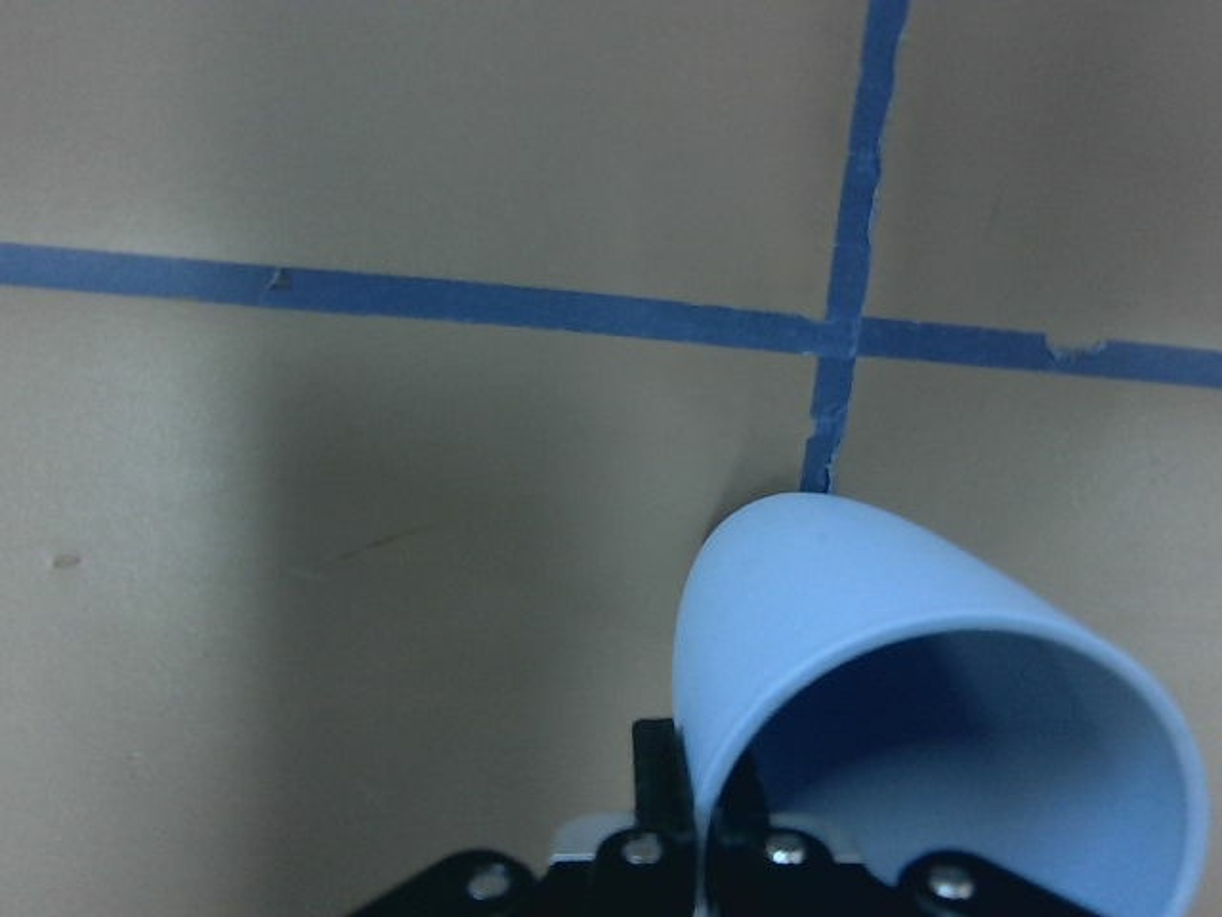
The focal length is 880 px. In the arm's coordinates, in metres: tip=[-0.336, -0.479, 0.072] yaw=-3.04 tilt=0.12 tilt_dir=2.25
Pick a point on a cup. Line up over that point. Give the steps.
Cup: pixel (913, 705)
Spot straight below the gripper: (644, 621)
Error right in the picture ≈ 0.062 m
Error up in the picture ≈ -0.011 m
Picture right, in the arm's axes = (cos(yaw), sin(yaw)) = (cos(-3.04), sin(-3.04)) = (-0.995, -0.101)
Picture up, in the arm's axes = (-sin(yaw), cos(yaw)) = (0.101, -0.995)
Move = error right * picture right + error up * picture up = 0.062 * (-0.995, -0.101) + (-0.011) * (0.101, -0.995) = (-0.063, 0.005) m
Target = tip + move = (-0.336, -0.479) + (-0.063, 0.005) = (-0.399, -0.474) m
Distance to move = sqrt((-0.063)^2 + 0.005^2) = 0.063 m
Lined up to begin with (within 0.02 m)? 0.063 >= 0.02, so no
